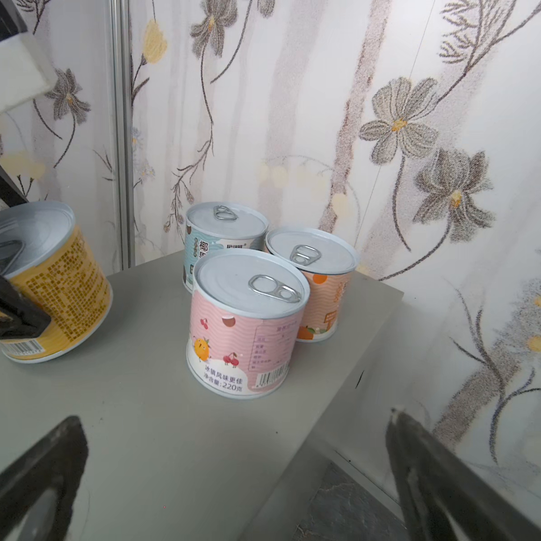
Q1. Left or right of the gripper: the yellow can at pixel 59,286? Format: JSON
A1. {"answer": "left"}

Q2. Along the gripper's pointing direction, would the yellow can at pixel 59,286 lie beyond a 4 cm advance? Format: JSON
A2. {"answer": true}

